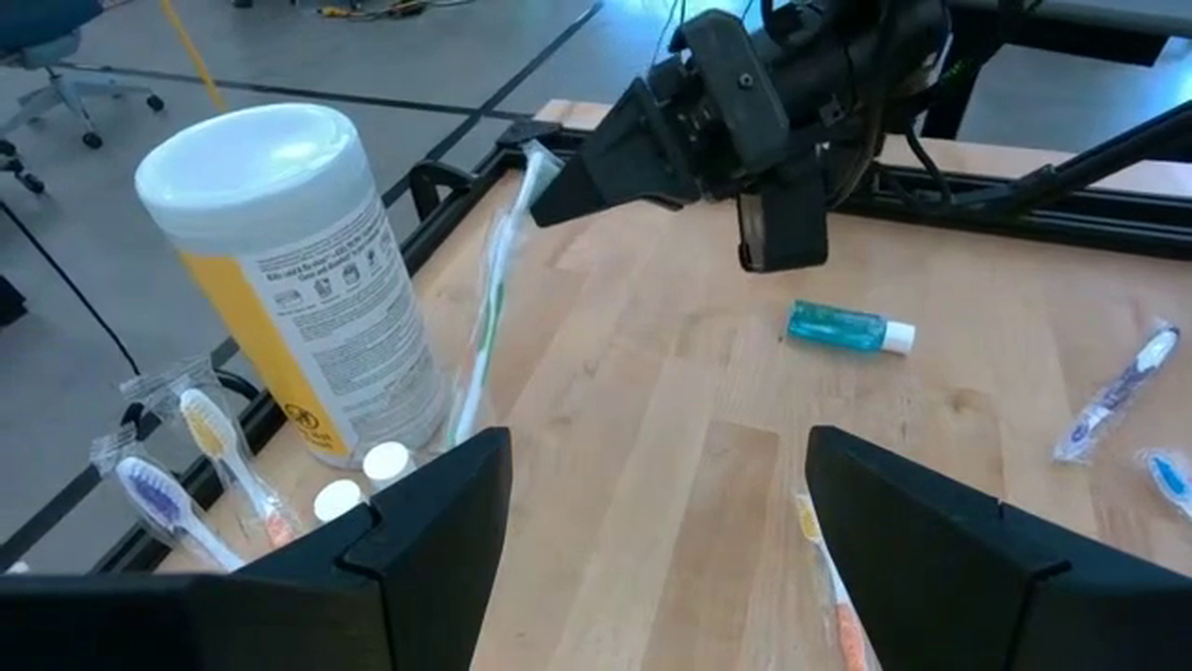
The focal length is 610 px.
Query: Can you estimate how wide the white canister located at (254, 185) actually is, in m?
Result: 0.097 m
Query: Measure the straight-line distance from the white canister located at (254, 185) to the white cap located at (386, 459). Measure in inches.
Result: 5.6 in
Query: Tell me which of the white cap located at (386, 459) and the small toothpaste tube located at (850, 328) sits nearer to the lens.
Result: The white cap
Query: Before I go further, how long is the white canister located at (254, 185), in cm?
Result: 22.2 cm
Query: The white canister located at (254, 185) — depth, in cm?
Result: 27.3 cm
